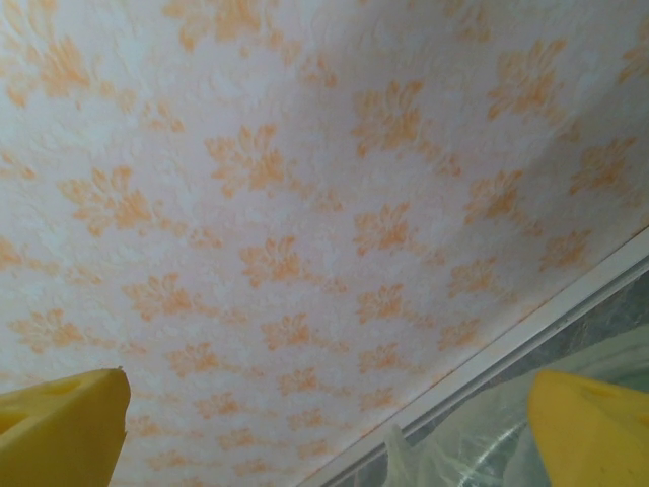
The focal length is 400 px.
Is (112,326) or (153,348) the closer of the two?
(112,326)

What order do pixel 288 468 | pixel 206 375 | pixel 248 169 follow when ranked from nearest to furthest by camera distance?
pixel 248 169 < pixel 206 375 < pixel 288 468

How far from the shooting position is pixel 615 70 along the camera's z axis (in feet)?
0.88

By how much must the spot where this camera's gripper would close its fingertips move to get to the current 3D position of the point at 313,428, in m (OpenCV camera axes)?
(-0.020, 0.216, 0.434)

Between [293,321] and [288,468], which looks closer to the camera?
[293,321]

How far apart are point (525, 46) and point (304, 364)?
0.34 meters

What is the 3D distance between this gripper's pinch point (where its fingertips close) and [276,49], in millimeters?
186

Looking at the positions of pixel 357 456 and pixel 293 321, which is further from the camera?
pixel 357 456

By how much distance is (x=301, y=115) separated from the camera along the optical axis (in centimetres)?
24.3

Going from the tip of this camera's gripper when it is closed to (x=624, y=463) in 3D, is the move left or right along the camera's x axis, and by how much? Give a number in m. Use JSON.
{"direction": "right", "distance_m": 0.049}

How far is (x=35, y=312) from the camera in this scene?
301 millimetres

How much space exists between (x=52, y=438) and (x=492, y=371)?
456 millimetres

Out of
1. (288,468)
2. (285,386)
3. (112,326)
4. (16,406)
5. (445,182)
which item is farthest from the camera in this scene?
(288,468)

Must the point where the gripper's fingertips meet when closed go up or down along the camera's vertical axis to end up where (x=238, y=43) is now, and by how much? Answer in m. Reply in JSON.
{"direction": "up", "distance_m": 0.139}

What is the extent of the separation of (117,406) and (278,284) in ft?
0.82

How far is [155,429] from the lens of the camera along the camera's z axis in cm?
44.9

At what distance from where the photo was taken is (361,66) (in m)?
0.23

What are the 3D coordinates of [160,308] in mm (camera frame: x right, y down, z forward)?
(-139, 57, 326)

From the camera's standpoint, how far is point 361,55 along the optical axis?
226mm

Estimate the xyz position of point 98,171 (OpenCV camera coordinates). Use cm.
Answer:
(-13.9, -4.1, 23.8)

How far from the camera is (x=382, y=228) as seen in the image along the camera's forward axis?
1.049 ft

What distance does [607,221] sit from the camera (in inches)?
14.60

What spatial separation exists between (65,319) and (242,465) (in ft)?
1.21

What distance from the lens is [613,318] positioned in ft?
1.20

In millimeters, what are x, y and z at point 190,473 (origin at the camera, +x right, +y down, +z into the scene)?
(-191, 321, 542)

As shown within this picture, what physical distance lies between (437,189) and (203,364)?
0.903 feet

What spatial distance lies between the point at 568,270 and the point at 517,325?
81 millimetres
